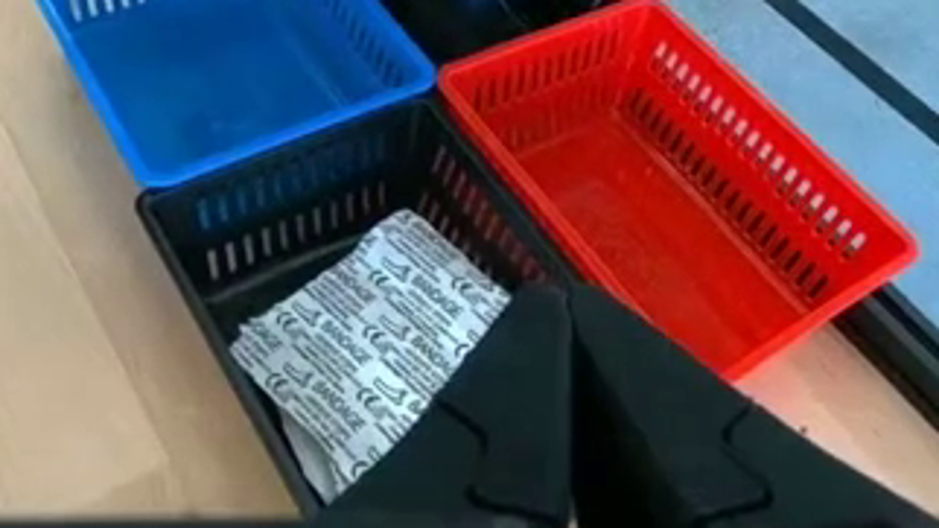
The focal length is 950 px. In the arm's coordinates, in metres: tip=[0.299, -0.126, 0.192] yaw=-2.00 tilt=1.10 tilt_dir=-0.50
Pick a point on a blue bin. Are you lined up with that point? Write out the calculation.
Blue bin: at (228, 56)
Where the gripper would land if lowered vertically: below the picture
Offset right in the picture ≈ -0.095 m
Offset up in the picture ≈ 0.253 m
Picture right, in the arm's axes = (cos(yaw), sin(yaw)) = (cos(-2.00), sin(-2.00)) = (-0.416, -0.909)
Picture up, in the arm's axes = (-sin(yaw), cos(yaw)) = (0.909, -0.416)
Move = offset right × picture right + offset up × picture up = -0.095 × (-0.416, -0.909) + 0.253 × (0.909, -0.416) = (0.269, -0.019) m
New position = tip + move = (0.299, -0.126) + (0.269, -0.019) = (0.568, -0.145) m
Distance to move = √(0.269² + (-0.019)²) = 0.270 m
Lined up (within 0.02 m)? 0.270 ≥ 0.02, so no
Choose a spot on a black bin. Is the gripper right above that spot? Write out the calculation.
Black bin: at (255, 226)
Where the gripper would land if lowered vertically: below the picture
Offset right in the picture ≈ -0.066 m
Offset up in the picture ≈ 0.150 m
Picture right, in the arm's axes = (cos(yaw), sin(yaw)) = (cos(-2.00), sin(-2.00)) = (-0.416, -0.909)
Picture up, in the arm's axes = (-sin(yaw), cos(yaw)) = (0.909, -0.416)
Move = offset right × picture right + offset up × picture up = -0.066 × (-0.416, -0.909) + 0.150 × (0.909, -0.416) = (0.164, -0.002) m
New position = tip + move = (0.299, -0.126) + (0.164, -0.002) = (0.463, -0.128) m
Distance to move = √(0.164² + (-0.002)²) = 0.164 m
Lined up (within 0.02 m)? 0.164 ≥ 0.02, so no
